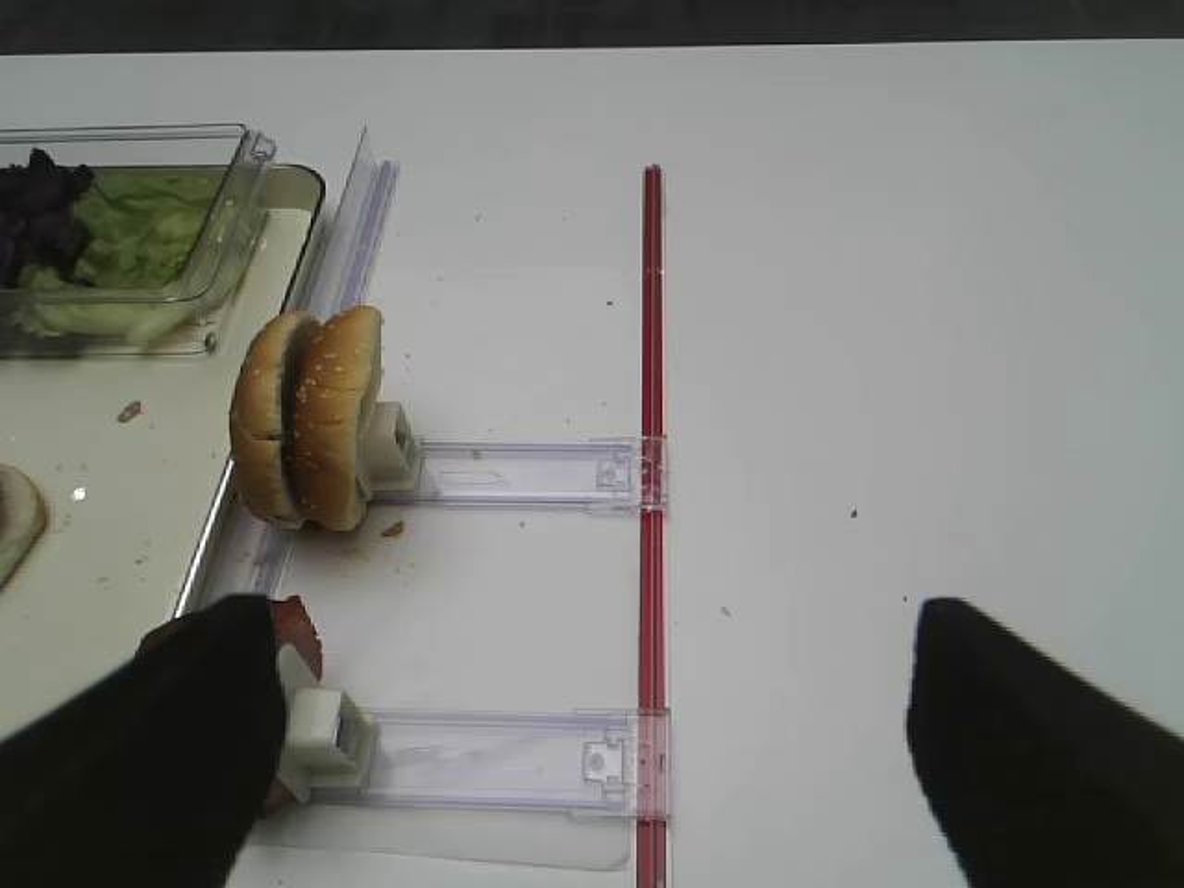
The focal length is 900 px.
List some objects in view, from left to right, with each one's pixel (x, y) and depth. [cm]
- purple leafy vegetable: [39, 224]; 47.6 cm
- beige tray: [126, 457]; 42.9 cm
- green lettuce: [143, 228]; 49.6 cm
- clear plastic container: [172, 221]; 49.6 cm
- red strip: [652, 837]; 31.9 cm

